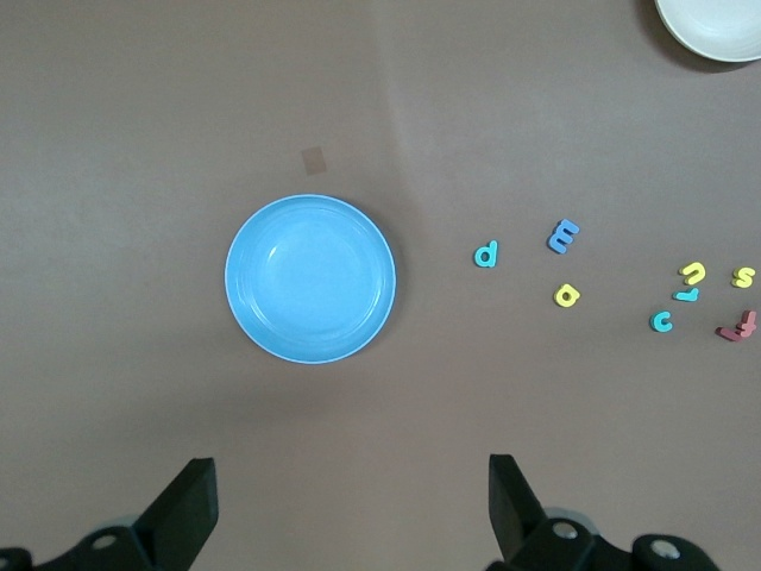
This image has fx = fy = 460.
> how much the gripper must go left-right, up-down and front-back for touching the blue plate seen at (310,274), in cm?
7.8 cm left; 4.8 cm up; 39.5 cm forward
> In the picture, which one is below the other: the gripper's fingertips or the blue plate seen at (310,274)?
the gripper's fingertips
